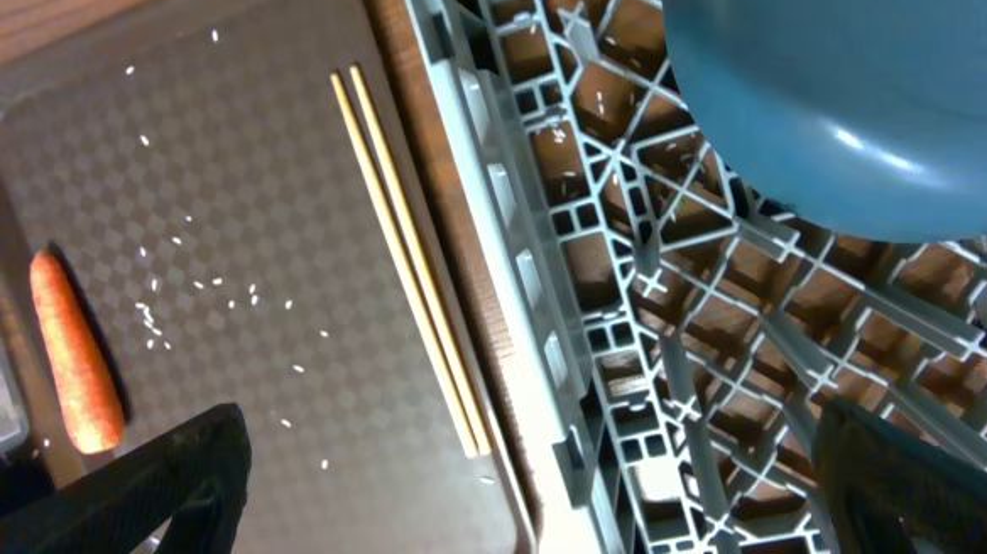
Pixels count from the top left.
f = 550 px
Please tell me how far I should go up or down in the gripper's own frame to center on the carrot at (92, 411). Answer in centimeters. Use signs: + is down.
17.2
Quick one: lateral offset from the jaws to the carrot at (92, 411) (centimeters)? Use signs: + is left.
28.9
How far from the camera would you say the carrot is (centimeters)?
35.3
